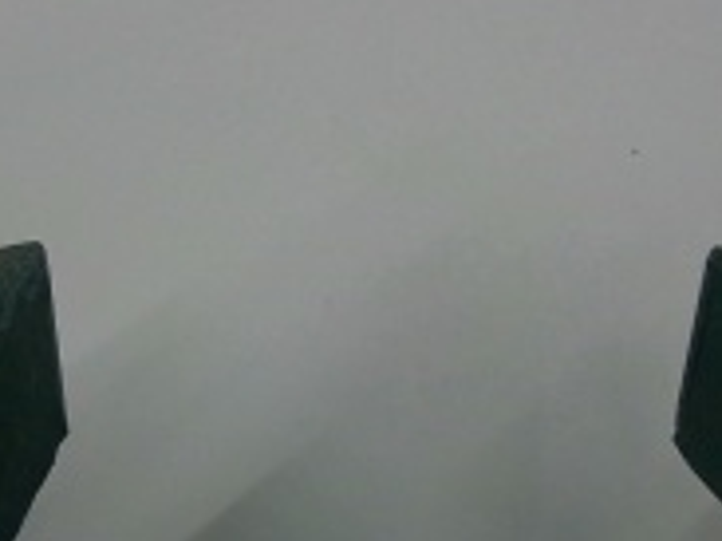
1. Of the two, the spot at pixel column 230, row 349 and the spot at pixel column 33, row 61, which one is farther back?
The spot at pixel column 33, row 61
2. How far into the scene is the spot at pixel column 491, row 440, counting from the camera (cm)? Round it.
12 centimetres
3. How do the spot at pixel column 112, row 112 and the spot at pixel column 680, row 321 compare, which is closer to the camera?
The spot at pixel column 680, row 321
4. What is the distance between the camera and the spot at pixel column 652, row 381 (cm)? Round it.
13 centimetres
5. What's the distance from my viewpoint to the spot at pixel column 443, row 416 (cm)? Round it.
13 centimetres
